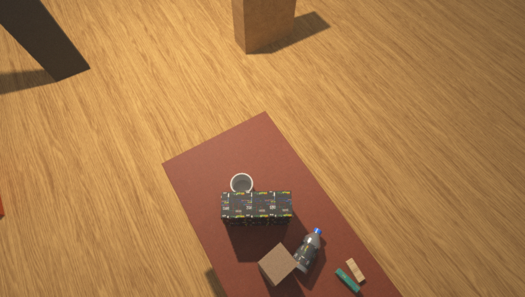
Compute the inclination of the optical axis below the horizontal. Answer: Around 63°
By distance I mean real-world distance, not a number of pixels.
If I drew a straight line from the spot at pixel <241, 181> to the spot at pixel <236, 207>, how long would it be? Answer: Around 20.2 centimeters
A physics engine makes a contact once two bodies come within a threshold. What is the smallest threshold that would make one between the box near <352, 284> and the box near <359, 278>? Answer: Around 1.3 centimeters
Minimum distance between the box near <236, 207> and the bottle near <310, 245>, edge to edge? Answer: Around 7.1 centimeters
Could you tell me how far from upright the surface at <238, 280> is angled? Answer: Around 90°
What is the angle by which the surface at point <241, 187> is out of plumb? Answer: Around 90°
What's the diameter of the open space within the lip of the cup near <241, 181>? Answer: Around 7.9 centimeters
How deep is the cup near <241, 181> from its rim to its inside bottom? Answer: Around 6.3 centimeters
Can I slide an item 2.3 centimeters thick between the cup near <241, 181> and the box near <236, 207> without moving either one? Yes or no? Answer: No
